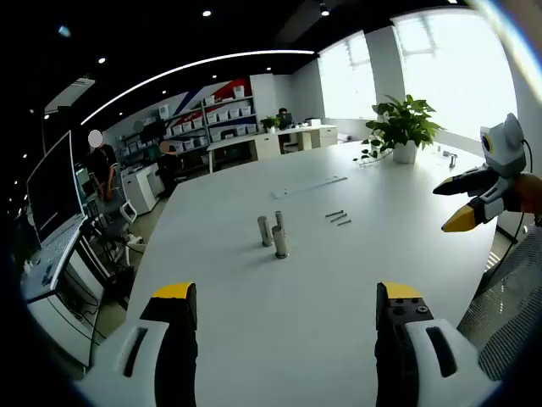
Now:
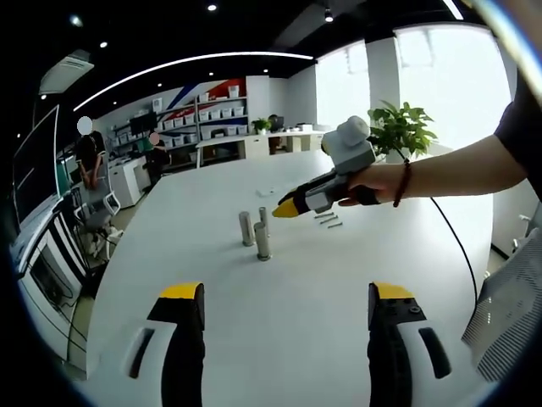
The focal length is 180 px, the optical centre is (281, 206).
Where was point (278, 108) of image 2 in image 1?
[285, 105]
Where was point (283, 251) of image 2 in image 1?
[298, 250]
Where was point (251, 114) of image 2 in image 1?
[259, 112]
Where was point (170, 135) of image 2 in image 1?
[180, 139]
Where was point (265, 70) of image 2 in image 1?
[268, 68]
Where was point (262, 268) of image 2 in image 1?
[279, 267]
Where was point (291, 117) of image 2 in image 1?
[299, 113]
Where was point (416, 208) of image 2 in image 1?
[423, 202]
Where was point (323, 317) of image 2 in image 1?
[334, 307]
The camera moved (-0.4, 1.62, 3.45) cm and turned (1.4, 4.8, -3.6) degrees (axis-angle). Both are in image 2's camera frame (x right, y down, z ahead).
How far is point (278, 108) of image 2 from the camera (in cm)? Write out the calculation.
Same point in image 1: (285, 105)
Lens distortion: too large to triangulate
Estimated depth: about 506.0 cm
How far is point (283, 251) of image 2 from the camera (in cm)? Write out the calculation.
Same point in image 1: (298, 250)
Lens distortion: small
Without the rotation = (298, 250) rotated by (-1.4, -4.8, 3.6) degrees = (280, 255)
Shift in y = 255 - 251 = 4 px, too small to triangulate
Estimated depth: about 31.0 cm
